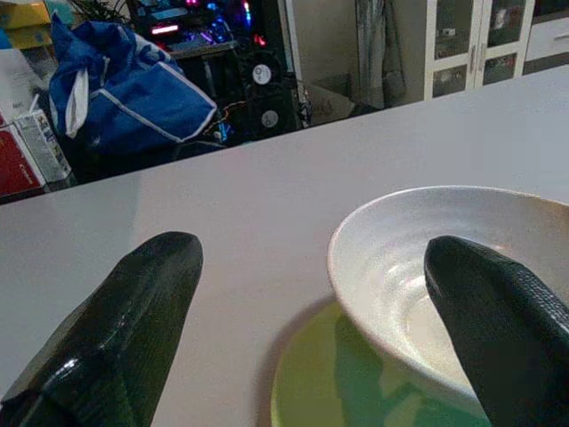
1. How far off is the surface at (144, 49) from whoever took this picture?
approximately 30.4 in
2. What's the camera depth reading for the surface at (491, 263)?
approximately 3.0 in
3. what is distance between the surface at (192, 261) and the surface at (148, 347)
approximately 1.2 in
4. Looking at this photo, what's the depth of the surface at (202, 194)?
approximately 19.7 in
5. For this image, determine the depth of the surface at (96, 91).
approximately 27.4 in
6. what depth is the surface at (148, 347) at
approximately 2.7 in
